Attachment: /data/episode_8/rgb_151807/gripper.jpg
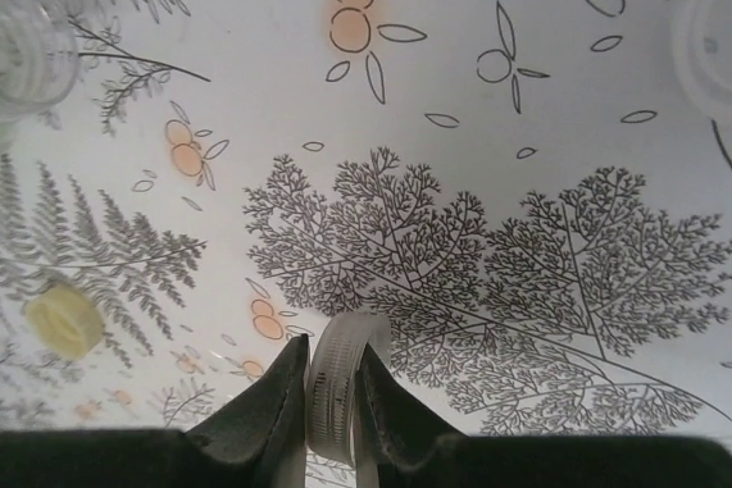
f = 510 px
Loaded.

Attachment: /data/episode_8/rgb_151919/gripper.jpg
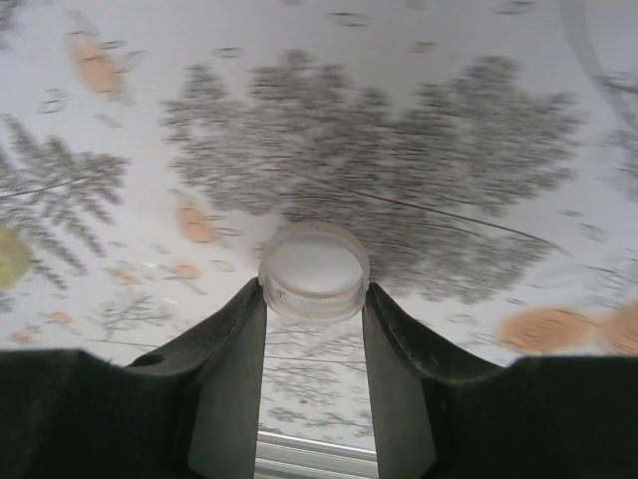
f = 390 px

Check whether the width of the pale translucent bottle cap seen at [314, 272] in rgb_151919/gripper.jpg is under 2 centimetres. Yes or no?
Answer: no
